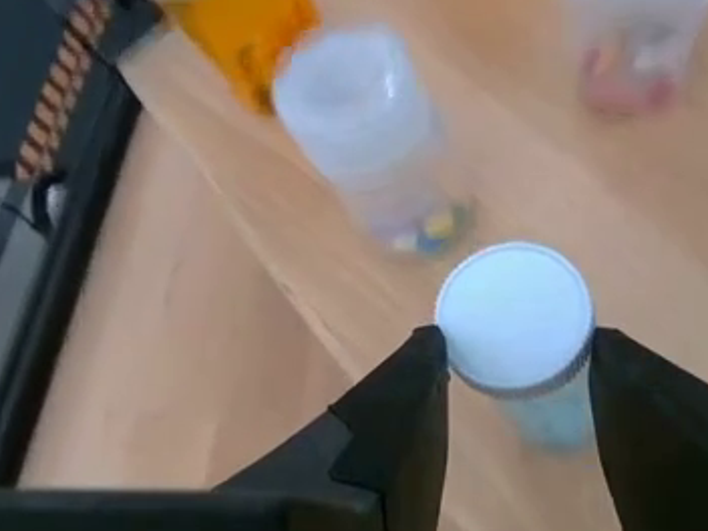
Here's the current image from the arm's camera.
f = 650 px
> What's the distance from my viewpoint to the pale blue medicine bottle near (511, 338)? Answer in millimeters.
105 millimeters
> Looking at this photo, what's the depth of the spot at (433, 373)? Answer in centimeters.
9.0 centimeters
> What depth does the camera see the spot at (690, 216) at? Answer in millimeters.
162 millimeters
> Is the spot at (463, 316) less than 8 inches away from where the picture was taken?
yes
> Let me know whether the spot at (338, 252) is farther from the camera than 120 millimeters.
yes
